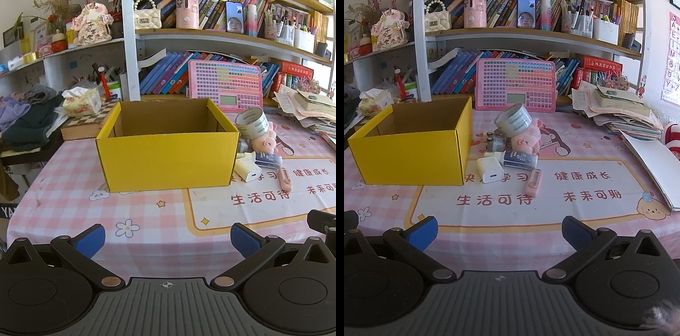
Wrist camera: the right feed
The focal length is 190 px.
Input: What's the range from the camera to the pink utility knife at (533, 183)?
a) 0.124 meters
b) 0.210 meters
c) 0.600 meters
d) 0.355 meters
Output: d
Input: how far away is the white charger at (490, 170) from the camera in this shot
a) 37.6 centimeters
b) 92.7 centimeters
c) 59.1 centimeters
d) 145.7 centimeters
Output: a
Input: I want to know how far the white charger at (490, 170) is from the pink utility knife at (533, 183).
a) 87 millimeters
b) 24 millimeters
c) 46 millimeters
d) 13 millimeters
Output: a
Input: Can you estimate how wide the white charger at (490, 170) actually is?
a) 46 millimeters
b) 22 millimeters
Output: a
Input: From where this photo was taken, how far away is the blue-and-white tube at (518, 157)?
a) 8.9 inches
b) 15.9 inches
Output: b
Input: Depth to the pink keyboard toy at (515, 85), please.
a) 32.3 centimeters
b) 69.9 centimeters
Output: b
